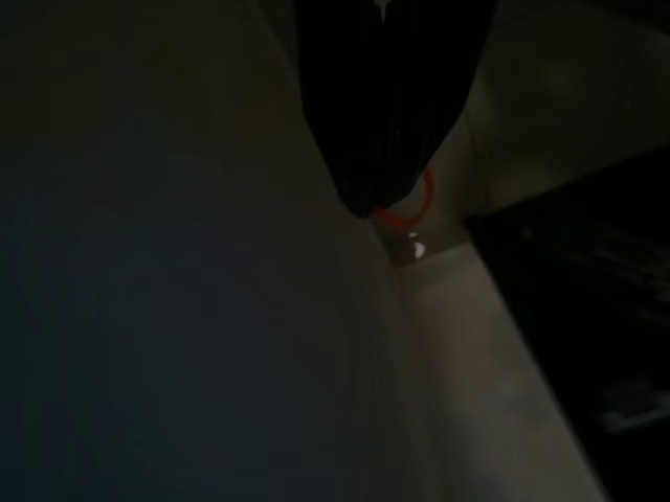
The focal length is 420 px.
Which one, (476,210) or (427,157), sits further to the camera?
(476,210)

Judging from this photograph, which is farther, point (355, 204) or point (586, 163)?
point (586, 163)

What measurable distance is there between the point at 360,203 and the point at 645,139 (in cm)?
120.4

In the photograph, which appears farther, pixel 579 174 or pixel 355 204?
pixel 579 174

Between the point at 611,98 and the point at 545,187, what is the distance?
10.23 inches

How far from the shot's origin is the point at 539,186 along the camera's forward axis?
2.972ft

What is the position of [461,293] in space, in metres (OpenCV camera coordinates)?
(0.279, 0.073, 0.900)

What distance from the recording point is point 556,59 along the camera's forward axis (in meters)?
0.813

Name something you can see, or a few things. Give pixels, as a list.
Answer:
- orange-red ring (403, 214)

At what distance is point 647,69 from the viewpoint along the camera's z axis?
81.3 centimetres

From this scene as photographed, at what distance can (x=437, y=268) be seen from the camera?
0.930 m

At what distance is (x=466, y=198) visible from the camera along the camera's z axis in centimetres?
86.7

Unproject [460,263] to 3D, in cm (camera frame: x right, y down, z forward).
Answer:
(28.1, 0.7, 91.5)

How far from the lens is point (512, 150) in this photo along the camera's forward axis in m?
0.838

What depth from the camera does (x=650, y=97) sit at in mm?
822

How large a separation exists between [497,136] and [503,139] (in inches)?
0.51

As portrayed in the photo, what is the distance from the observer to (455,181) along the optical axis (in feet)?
2.812

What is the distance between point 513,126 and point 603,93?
19.5cm
